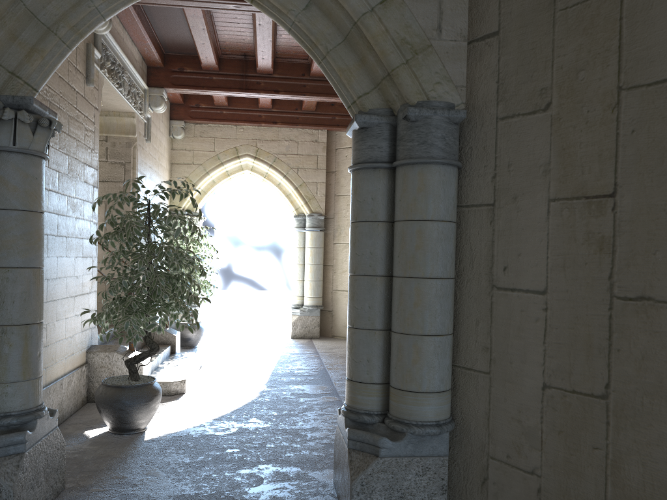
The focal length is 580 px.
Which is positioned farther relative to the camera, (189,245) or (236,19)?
(189,245)

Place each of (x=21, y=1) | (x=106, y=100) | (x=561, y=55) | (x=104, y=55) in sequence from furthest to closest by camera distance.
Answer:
1. (x=106, y=100)
2. (x=104, y=55)
3. (x=21, y=1)
4. (x=561, y=55)

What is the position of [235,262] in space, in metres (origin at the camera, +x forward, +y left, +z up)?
(9.84, 1.67, 0.25)

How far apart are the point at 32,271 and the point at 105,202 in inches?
145

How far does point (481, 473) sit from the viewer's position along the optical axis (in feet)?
7.73

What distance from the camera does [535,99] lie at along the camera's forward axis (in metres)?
2.15

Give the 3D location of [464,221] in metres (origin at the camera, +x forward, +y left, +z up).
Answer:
(2.44, -0.55, 0.24)

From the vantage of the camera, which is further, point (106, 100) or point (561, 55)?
point (106, 100)

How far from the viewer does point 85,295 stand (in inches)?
168

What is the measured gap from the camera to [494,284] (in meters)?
2.31

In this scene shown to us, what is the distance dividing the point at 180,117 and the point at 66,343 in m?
4.62

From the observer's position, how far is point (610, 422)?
1911mm

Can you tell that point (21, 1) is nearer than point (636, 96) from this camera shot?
No

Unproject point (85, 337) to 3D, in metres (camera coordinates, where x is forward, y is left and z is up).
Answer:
(4.29, 1.85, -0.45)

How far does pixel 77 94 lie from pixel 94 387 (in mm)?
2119

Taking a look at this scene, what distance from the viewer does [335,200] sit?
8272mm

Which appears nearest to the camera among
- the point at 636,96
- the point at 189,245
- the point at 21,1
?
the point at 636,96

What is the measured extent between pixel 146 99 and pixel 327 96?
6.38ft

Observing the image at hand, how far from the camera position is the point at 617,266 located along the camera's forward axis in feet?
6.21

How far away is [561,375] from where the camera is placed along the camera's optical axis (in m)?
2.06

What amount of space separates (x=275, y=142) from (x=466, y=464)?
633cm

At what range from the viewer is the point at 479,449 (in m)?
2.37

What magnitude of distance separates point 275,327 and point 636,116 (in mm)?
7840
